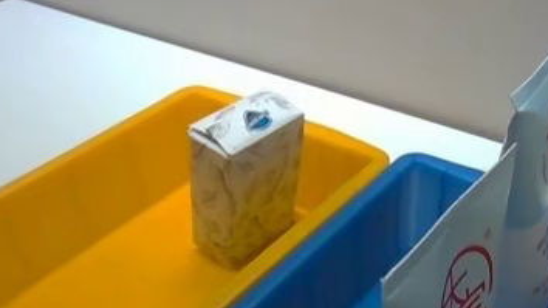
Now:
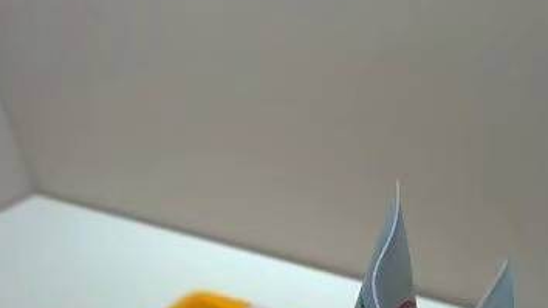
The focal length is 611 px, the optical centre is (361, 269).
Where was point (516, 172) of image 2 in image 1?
out of view
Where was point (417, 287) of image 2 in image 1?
[438, 113]
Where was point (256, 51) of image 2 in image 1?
out of view
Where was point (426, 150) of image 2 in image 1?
out of view
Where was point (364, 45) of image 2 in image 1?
out of view
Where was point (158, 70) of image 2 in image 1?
out of view
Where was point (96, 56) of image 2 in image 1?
out of view
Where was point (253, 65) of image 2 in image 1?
out of view
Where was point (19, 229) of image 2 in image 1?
out of view
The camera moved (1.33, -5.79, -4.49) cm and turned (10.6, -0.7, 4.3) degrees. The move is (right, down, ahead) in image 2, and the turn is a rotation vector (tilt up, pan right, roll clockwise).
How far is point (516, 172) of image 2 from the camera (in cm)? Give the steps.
Same point in image 1: out of view, so can't triangulate
Depth by eye ≈ 47.9 cm
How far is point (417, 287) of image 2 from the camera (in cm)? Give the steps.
Same point in image 1: (438, 113)
Lens distortion: small
With the camera's turn undone = (438, 113) rotated by (-10.6, 0.7, -4.3) degrees = (436, 224)
Parallax in y = 224 − 287 = -63 px
Pixels from centre = 224 − 269 = -45 px
Depth = (focal length × move down − pixels from centre × move ahead) / parallax = (611 × (-5.79) − (-45) × (-4.49)) / (-63) = (-3537.69 − 202.05) / (-63) = -3739.74 / (-63) = 59.4 cm
